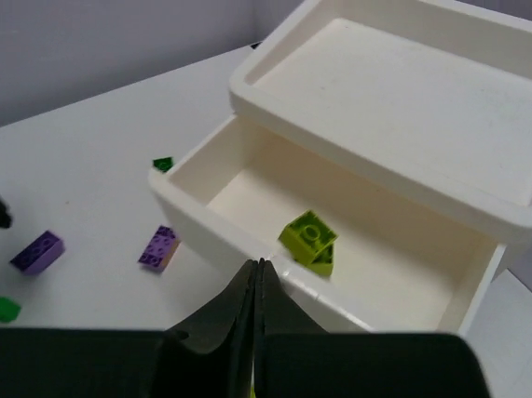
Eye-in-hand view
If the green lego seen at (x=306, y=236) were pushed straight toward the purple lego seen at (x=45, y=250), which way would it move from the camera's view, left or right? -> left
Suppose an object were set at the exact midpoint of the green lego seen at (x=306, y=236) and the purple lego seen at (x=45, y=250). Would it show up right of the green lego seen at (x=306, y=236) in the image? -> no
